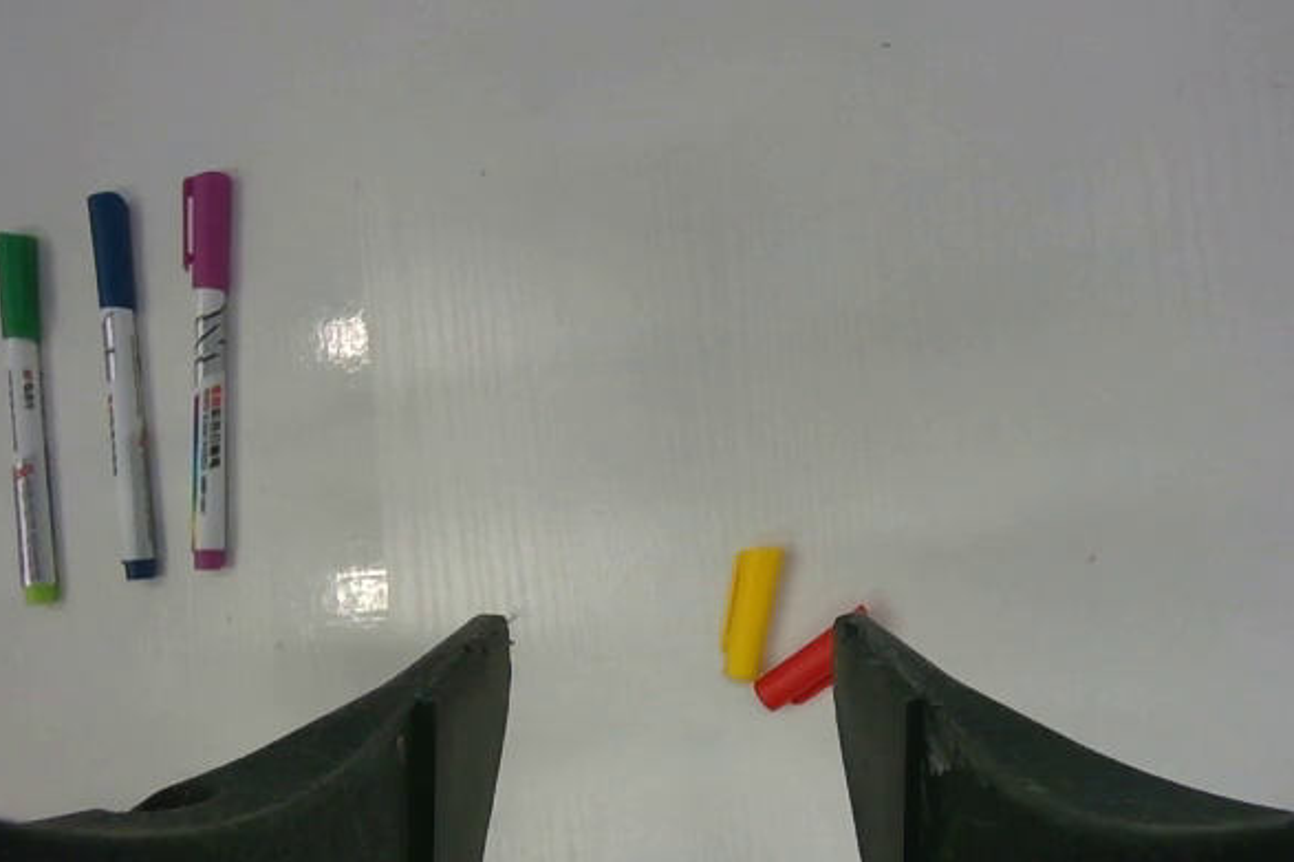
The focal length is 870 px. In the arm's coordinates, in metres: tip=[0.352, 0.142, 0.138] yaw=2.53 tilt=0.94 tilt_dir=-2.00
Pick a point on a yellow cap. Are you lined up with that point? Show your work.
Yellow cap: pixel (757, 563)
Going straight down, the gripper lands at: (768, 601)
Offset right in the image ≈ -0.003 m
Offset up in the image ≈ 0.011 m
Image right, in the arm's axes = (cos(yaw), sin(yaw)) = (cos(2.53), sin(2.53)) = (-0.819, 0.574)
Image up, in the arm's axes = (-sin(yaw), cos(yaw)) = (-0.574, -0.819)
Move = offset right · image right + offset up · image up = -0.003 · (-0.819, 0.574) + 0.011 · (-0.574, -0.819) = (-0.004, -0.011) m
Goal = tip + move = (0.352, 0.142) + (-0.004, -0.011) = (0.348, 0.131) m
Length of the move = √((-0.004)² + (-0.011)²) = 0.012 m
Lined up (within 0.02 m)? 0.012 < 0.02, so yes
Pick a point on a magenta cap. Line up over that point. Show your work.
Magenta cap: pixel (208, 188)
Going straight down, the gripper lands at: (768, 601)
Offset right in the image ≈ -0.194 m
Offset up in the image ≈ 0.145 m
Image right, in the arm's axes = (cos(yaw), sin(yaw)) = (cos(2.53), sin(2.53)) = (-0.819, 0.574)
Image up, in the arm's axes = (-sin(yaw), cos(yaw)) = (-0.574, -0.819)
Move = offset right · image right + offset up · image up = -0.194 · (-0.819, 0.574) + 0.145 · (-0.574, -0.819) = (0.076, -0.230) m
Goal = tip + move = (0.352, 0.142) + (0.076, -0.230) = (0.428, -0.088) m
Length of the move = √(0.076² + (-0.230)²) = 0.242 m
Lined up before moving (within 0.02 m)? 0.242 ≥ 0.02, so no
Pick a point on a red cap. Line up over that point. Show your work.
Red cap: pixel (801, 677)
Going straight down, the gripper lands at: (768, 601)
Offset right in the image ≈ 0.010 m
Offset up in the image ≈ -0.023 m
Image right, in the arm's axes = (cos(yaw), sin(yaw)) = (cos(2.53), sin(2.53)) = (-0.819, 0.574)
Image up, in the arm's axes = (-sin(yaw), cos(yaw)) = (-0.574, -0.819)
Move = offset right · image right + offset up · image up = 0.010 · (-0.819, 0.574) + (-0.023) · (-0.574, -0.819) = (0.005, 0.025) m
Goal = tip + move = (0.352, 0.142) + (0.005, 0.025) = (0.357, 0.167) m
Length of the move = √(0.005² + 0.025²) = 0.025 m
Lined up before moving (within 0.02 m)? 0.025 ≥ 0.02, so no
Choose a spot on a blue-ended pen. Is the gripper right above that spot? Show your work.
Blue-ended pen: pixel (111, 221)
Going straight down, the gripper lands at: (768, 601)
Offset right in the image ≈ -0.237 m
Offset up in the image ≈ 0.138 m
Image right, in the arm's axes = (cos(yaw), sin(yaw)) = (cos(2.53), sin(2.53)) = (-0.819, 0.574)
Image up, in the arm's axes = (-sin(yaw), cos(yaw)) = (-0.574, -0.819)
Move = offset right · image right + offset up · image up = -0.237 · (-0.819, 0.574) + 0.138 · (-0.574, -0.819) = (0.115, -0.249) m
Goal = tip + move = (0.352, 0.142) + (0.115, -0.249) = (0.467, -0.107) m
Length of the move = √(0.115² + (-0.249)²) = 0.274 m
Lined up (within 0.02 m)? 0.274 ≥ 0.02, so no
